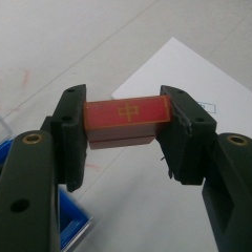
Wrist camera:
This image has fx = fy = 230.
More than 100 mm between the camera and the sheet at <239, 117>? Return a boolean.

True

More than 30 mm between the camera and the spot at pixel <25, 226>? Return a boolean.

True

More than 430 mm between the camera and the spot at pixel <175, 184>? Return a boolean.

False

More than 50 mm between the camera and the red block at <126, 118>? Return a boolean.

True

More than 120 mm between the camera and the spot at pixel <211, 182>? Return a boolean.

False

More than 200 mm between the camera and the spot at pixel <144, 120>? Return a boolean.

False

